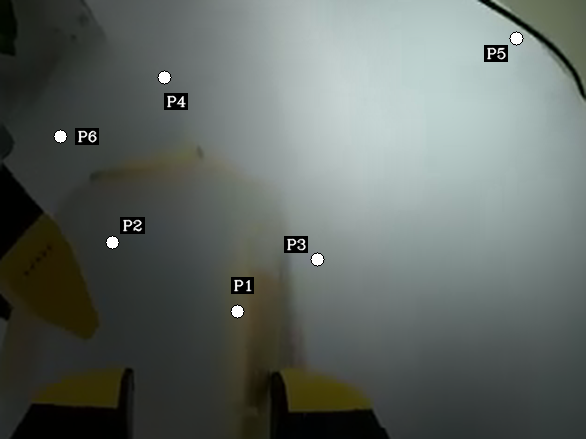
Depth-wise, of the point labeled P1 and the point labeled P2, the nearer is the point labeled P1.
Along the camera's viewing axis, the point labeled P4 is 0.343 m out.
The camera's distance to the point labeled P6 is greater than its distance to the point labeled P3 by 0.131 m.
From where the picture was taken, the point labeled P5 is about 0.256 m away.
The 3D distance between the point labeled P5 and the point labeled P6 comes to 0.436 m.
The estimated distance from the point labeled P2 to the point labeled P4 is 0.180 m.
